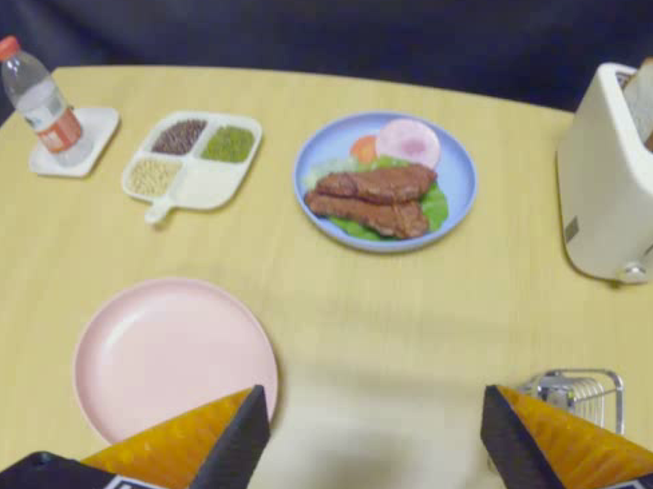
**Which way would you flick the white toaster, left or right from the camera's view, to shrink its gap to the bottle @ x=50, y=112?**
left

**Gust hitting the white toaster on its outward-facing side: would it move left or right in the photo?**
left

